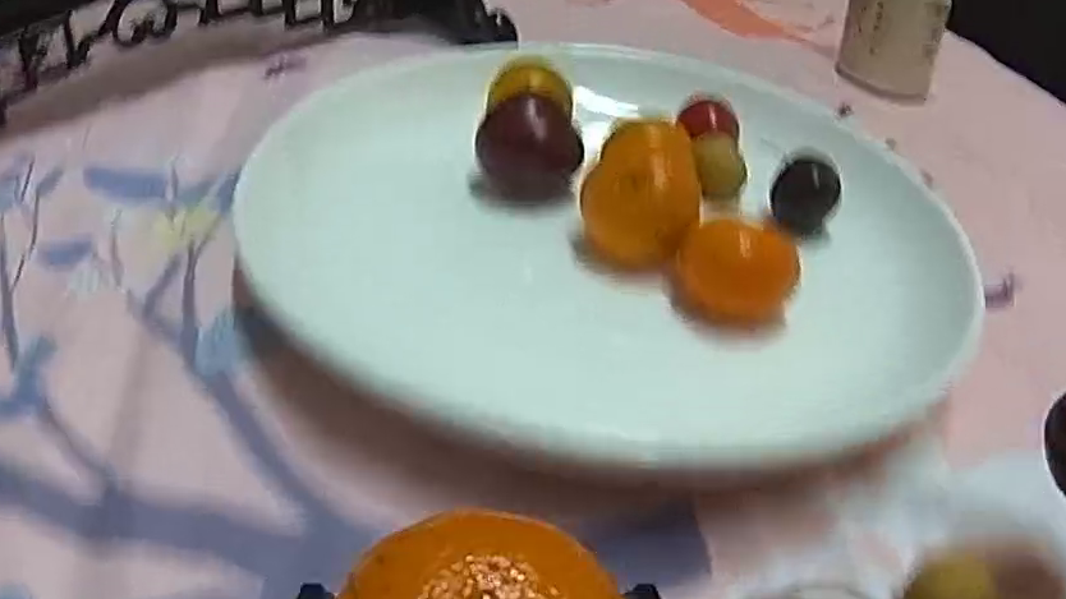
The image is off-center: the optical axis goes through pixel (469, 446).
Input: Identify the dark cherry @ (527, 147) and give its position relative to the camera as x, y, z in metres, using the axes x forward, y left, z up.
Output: 0.270, -0.019, 0.090
